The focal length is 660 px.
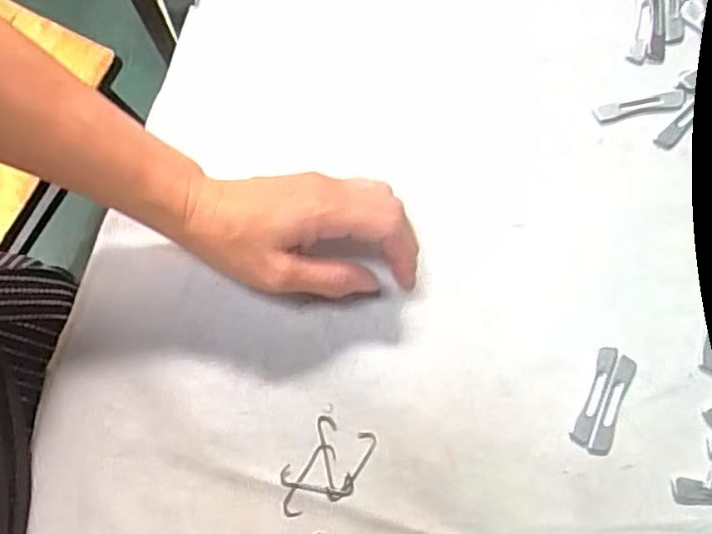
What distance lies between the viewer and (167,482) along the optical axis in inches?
15.01

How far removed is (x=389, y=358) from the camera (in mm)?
391

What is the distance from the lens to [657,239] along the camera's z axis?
40.4 cm

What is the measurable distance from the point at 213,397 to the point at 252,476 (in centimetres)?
5.1

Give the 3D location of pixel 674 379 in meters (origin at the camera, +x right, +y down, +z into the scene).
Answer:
(0.185, 0.065, 0.385)

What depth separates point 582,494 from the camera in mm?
374

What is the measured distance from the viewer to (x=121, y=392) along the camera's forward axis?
38.9 cm

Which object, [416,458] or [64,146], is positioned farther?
[416,458]

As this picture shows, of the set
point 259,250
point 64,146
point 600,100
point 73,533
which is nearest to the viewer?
point 64,146

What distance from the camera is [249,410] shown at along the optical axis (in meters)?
0.388

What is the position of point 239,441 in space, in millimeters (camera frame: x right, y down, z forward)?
(-68, 101, 384)

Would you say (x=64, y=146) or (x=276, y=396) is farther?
(x=276, y=396)

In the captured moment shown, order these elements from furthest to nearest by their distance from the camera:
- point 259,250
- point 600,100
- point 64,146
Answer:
point 600,100 > point 259,250 > point 64,146

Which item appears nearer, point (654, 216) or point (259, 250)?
point (259, 250)

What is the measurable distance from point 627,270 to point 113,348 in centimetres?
31.1

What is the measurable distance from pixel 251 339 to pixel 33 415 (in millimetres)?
136

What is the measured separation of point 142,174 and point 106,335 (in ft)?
0.392

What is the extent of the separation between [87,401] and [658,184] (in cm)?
36.9

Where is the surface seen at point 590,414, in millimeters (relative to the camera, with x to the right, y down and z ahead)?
(135, 85, 382)

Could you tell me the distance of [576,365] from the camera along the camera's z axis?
38.8 centimetres

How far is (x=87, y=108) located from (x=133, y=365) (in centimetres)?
15.6

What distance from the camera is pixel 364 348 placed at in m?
0.392

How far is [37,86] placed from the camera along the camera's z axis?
11.62 inches
